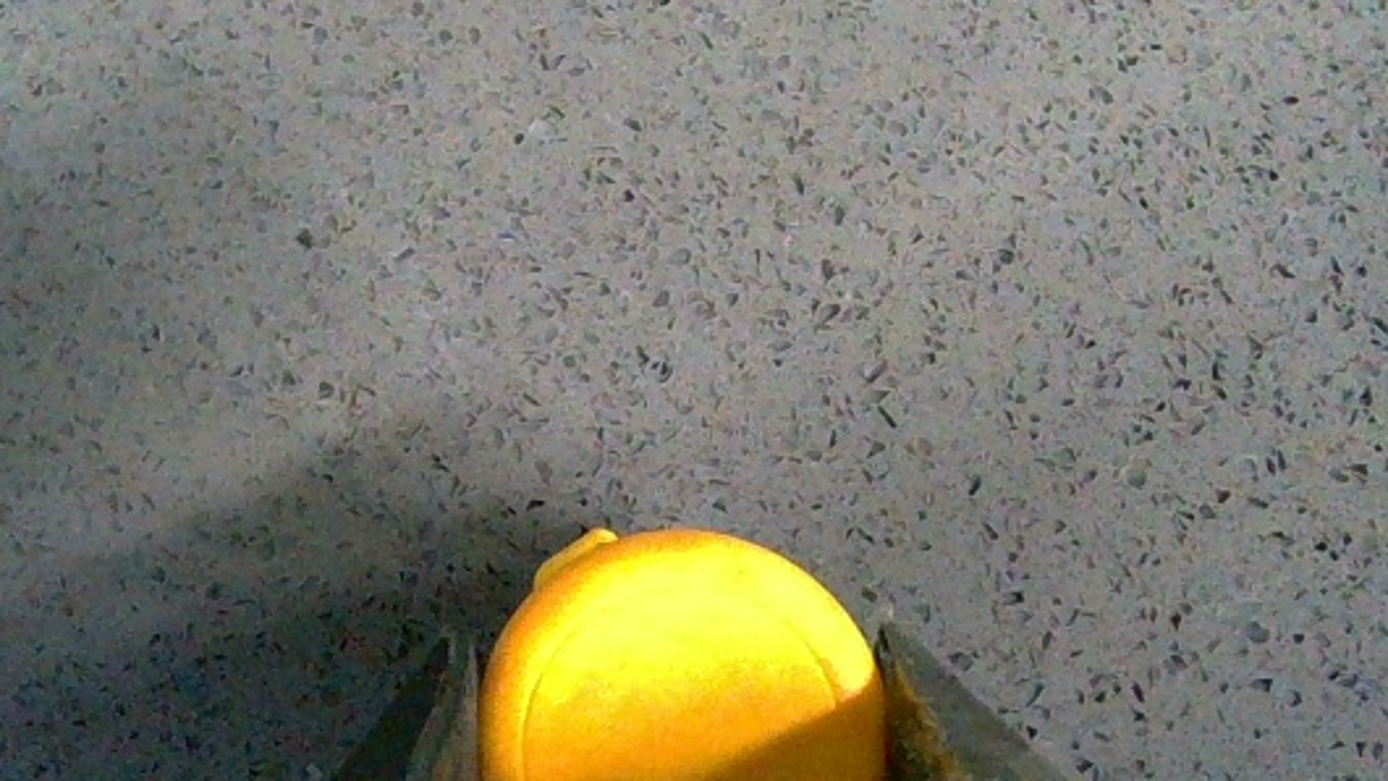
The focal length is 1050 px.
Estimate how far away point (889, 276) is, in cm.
17.8
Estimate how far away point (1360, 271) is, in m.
0.172
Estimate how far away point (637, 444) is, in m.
0.173
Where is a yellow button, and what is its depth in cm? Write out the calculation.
Pixel: (684, 701)
Edge pixels: (483, 749), (883, 749)
Apparent size = 883 - 483 = 400 px
Physical size ~ 3.5 cm
Depth = focal length * physical size / apparent size = 1050 * 3.5 / 400 = 9.2 cm
